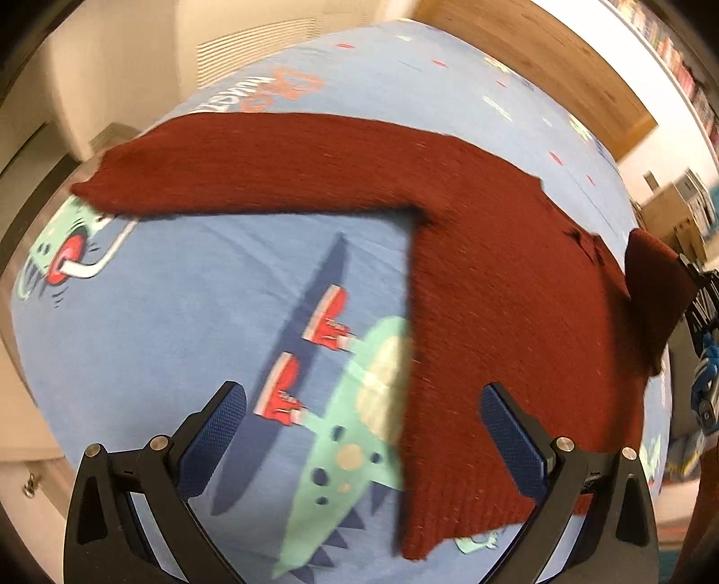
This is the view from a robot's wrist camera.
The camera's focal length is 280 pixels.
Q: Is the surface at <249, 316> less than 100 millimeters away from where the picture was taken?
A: No
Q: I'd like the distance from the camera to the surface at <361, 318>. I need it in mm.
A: ~195 millimeters
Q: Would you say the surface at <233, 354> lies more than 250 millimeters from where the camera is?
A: No
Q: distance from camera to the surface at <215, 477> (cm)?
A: ~13.3 centimeters
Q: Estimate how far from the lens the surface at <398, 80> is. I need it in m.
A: ~0.362 meters
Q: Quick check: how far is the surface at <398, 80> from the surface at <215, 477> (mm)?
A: ~568 millimeters
